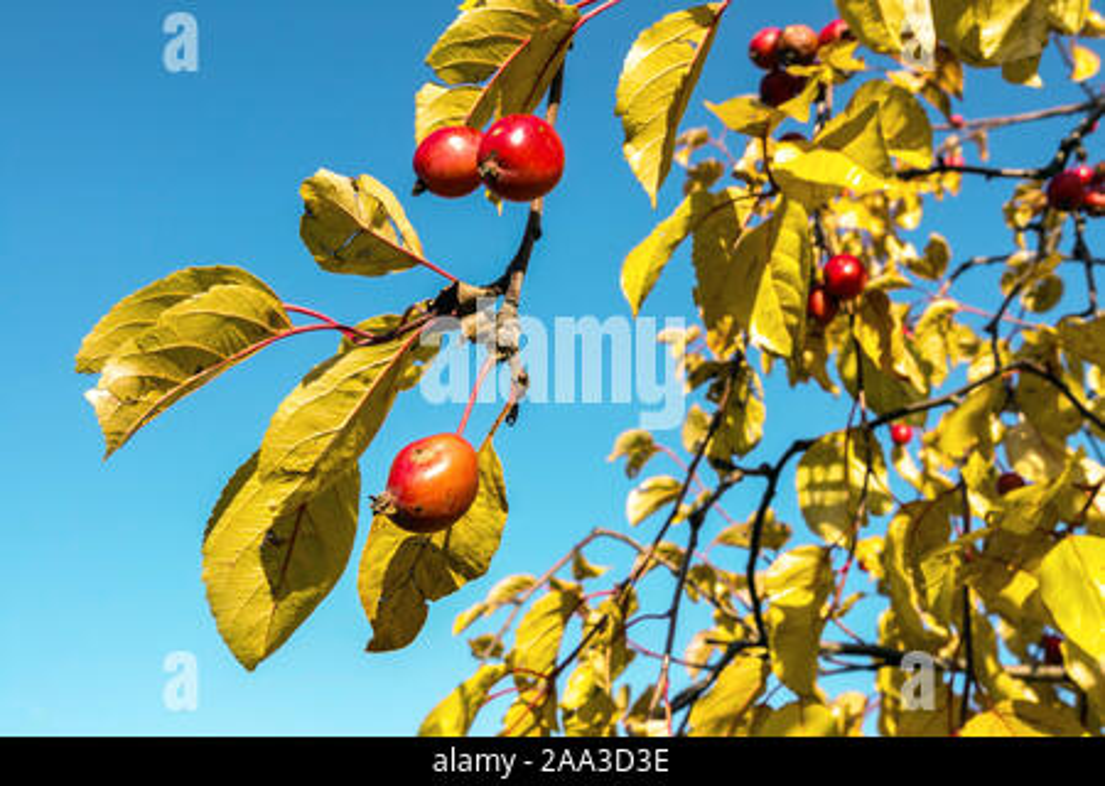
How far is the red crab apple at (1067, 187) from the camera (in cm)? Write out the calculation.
Opposite edges: (1046, 187), (1091, 187)
Real span ≈ 2.3 cm
Span in the image = 1091 - 1046 = 45 px
Focal length ≈ 1760 px
Depth = focal length * real span / span in the image = 1760 * 2.3 / 45 = 90.0 cm
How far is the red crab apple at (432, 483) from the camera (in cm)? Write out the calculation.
Opposite edges: (371, 498), (476, 498)
Real span ≈ 2.4 cm
Span in the image = 476 - 371 = 105 px
Depth = focal length * real span / span in the image = 1760 * 2.4 / 105 = 40.2 cm
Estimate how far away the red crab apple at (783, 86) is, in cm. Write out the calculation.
Opposite edges: (759, 86), (805, 86)
Real span ≈ 2.1 cm
Span in the image = 805 - 759 = 46 px
Depth = focal length * real span / span in the image = 1760 * 2.1 / 46 = 80.3 cm
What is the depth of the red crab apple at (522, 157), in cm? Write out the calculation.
Opposite edges: (522, 113), (522, 202)
Real span ≈ 2.1 cm
Span in the image = 202 - 113 = 89 px
Depth = focal length * real span / span in the image = 1760 * 2.1 / 89 = 41.5 cm
